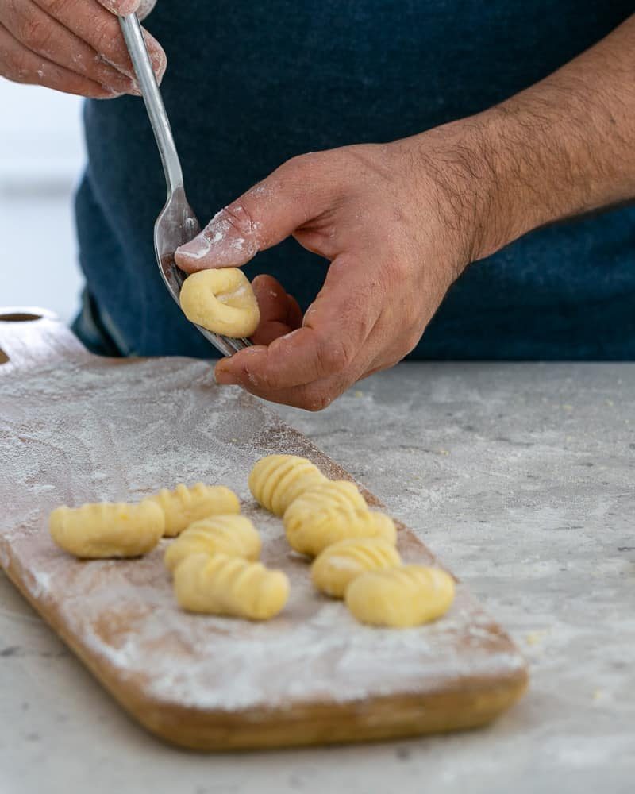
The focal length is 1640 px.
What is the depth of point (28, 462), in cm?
61.2
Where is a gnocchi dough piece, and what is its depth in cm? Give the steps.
Location: (108, 529)
Endpoints: (50, 531), (163, 526)
Apparent span = sqrt((163 - 50)**2 + (531 - 526)**2) = 113 px
Real span ~ 3.6 cm
Depth = focal length * real span / apparent span = 1640 * 3.6 / 113 = 52.2 cm
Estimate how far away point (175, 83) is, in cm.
77.0
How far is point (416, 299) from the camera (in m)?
0.613
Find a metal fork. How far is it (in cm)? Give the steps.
Location: (176, 204)
Endpoints: (131, 13), (224, 354)
Apparent span = sqrt((224 - 131)**2 + (354 - 13)**2) = 353 px
Real span ~ 13.5 cm
Depth = focal length * real span / apparent span = 1640 * 13.5 / 353 = 62.7 cm
